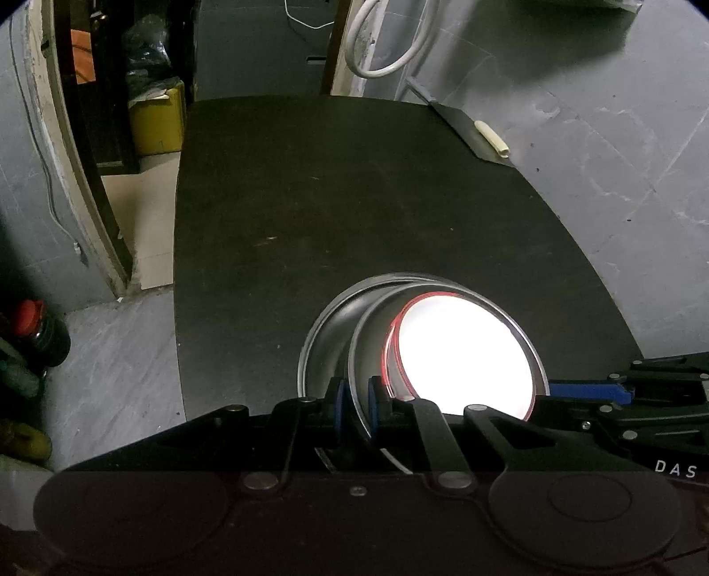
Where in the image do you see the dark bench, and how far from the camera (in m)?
[354, 186], 0.331 m

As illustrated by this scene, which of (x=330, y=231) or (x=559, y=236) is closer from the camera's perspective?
(x=330, y=231)

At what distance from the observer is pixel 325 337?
0.198 metres

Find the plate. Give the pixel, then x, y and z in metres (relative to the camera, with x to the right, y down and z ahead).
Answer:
[323, 336], at (-0.021, 0.019, 0.198)

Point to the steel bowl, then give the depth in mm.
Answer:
(372,328), 171 mm

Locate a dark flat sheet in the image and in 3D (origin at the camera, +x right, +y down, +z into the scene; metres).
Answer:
[465,128], at (0.180, -0.298, 0.481)

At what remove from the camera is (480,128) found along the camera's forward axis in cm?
48.1

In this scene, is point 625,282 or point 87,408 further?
point 87,408

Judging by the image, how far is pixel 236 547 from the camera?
3.8 centimetres

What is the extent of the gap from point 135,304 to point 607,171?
50.33 inches

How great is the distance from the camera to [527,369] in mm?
168

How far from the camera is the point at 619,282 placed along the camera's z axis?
338mm

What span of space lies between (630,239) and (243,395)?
0.456 m

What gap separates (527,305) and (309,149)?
0.961 ft

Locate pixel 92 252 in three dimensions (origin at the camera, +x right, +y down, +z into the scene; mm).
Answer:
(-797, -158, 746)

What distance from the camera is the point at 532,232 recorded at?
1.211ft

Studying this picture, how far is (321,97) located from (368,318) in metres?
0.433

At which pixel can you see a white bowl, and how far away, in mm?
(465,354), 165 mm

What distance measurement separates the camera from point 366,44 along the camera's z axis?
581 millimetres

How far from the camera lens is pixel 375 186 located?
0.339 m

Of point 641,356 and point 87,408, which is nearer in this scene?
point 641,356

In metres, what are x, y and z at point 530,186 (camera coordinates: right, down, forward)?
(0.266, -0.185, 0.440)

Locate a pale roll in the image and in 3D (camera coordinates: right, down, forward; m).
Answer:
(492, 138), at (0.220, -0.277, 0.467)
